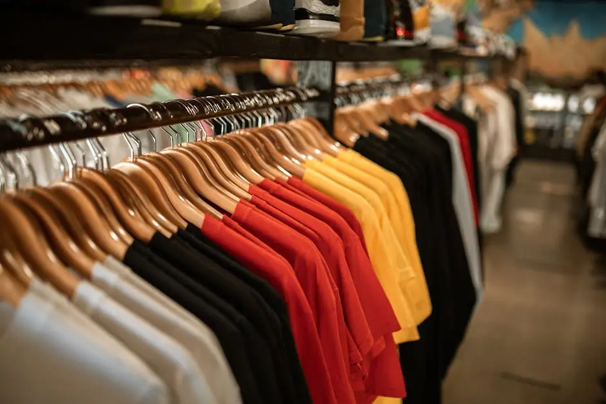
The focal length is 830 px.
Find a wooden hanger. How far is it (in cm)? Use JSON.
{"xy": [164, 191], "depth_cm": 164.2}
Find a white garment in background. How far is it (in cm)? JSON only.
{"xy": [461, 202], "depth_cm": 268.4}
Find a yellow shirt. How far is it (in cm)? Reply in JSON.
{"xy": [373, 251], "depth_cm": 193.2}
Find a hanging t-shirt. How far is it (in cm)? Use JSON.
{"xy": [365, 294], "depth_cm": 181.9}
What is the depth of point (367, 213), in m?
1.914
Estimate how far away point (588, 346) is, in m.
3.472
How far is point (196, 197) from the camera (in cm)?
170.1
